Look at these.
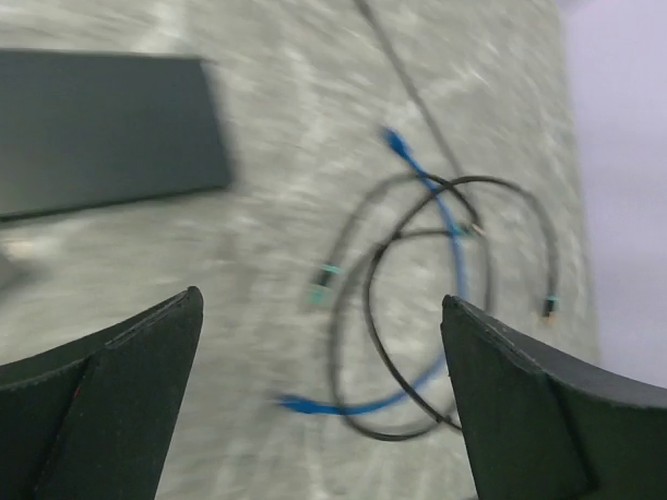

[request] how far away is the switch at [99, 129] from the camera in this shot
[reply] 27.8 centimetres
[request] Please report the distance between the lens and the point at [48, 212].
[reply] 26.4 centimetres
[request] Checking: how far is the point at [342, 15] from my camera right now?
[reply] 44.3 centimetres
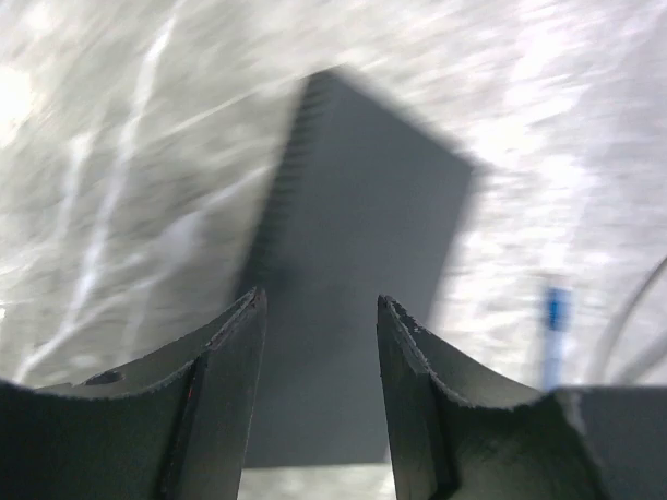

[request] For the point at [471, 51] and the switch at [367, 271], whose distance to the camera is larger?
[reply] The point at [471, 51]
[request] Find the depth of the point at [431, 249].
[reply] 20.2 centimetres
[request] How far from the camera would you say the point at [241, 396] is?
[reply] 11.4 centimetres
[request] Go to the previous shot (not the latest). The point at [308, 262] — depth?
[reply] 38.1 centimetres
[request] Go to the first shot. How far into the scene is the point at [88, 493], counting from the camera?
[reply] 8.5 centimetres
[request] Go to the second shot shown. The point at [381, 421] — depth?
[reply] 20.4 centimetres
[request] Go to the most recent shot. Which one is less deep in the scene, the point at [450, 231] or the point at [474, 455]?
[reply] The point at [474, 455]
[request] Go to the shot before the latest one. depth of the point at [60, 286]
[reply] 27.6 centimetres
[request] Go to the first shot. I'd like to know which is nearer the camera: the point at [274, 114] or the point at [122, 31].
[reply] The point at [122, 31]
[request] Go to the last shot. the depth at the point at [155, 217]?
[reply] 15.5 centimetres
